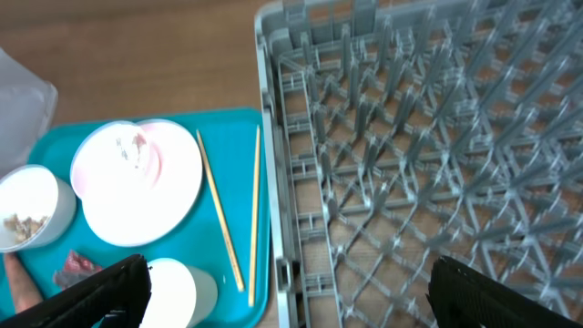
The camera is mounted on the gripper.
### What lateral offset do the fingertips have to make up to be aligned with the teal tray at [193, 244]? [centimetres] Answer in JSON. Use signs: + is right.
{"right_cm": -12.9}

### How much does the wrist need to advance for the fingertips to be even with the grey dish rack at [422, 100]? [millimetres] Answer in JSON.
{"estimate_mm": 318}

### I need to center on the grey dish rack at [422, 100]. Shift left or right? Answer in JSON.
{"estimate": "right"}

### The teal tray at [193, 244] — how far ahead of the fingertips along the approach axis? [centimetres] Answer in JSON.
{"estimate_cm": 24.1}

